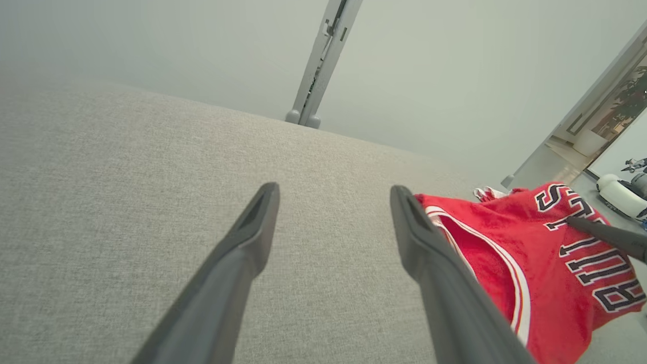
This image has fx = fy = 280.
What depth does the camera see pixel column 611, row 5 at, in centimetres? 80.5 cm
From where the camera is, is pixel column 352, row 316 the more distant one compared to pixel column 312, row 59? nope
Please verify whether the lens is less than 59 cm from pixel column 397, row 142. nope
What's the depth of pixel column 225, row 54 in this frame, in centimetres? 69.3 cm
